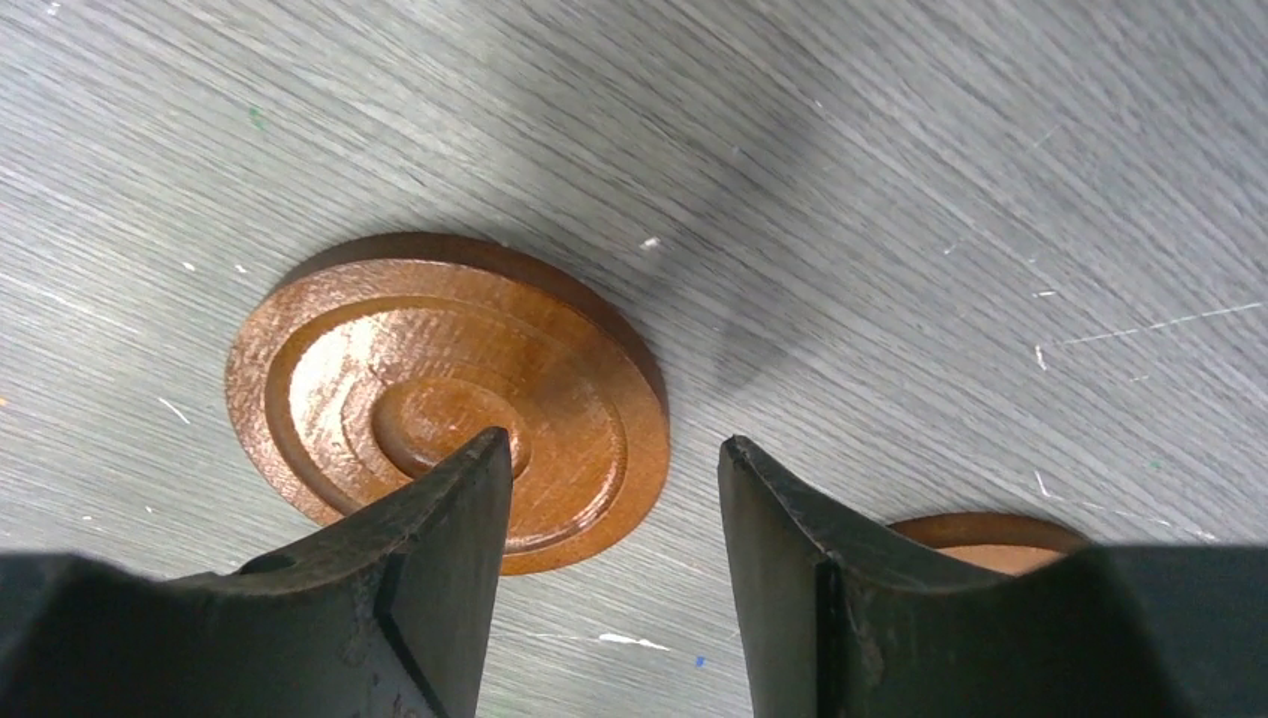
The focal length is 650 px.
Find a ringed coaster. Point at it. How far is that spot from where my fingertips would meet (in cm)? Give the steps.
Where the fingertips would meet: at (613, 445), depth ≈ 14.9 cm
Ringed coaster: at (425, 337), depth ≈ 14.2 cm
Forward = object depth - fingertip depth = 14.2 - 14.9 = -0.7 cm
Right of the fingertips ≈ -4.1 cm
Down from the fingertips ≈ -2.5 cm
Distance = √(forward² + right² + down²) = √((-0.7)² + (-4.1)² + (-2.5)²) = 4.9 cm
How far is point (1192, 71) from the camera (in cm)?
11.0
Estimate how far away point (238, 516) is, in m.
0.20
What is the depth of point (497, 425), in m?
0.16
